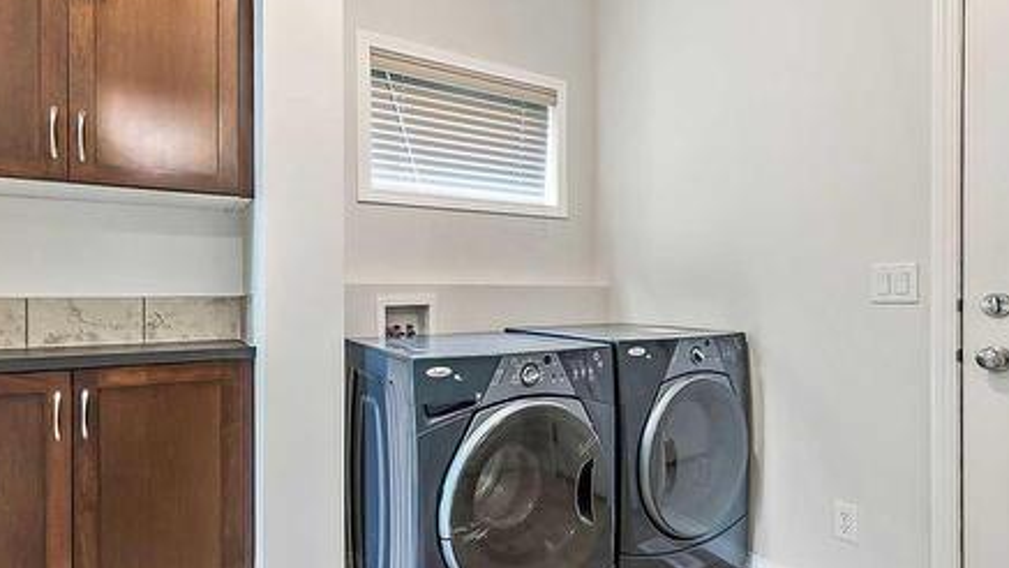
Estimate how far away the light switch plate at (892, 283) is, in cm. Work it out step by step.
Opposite edges: (869, 282), (919, 282)
True size ≈ 15.0 cm
Apparent size = 919 - 869 = 50 px
Focal length ≈ 540 px
Depth = focal length × true size / apparent size = 540 × 15.0 / 50 = 162.0 cm
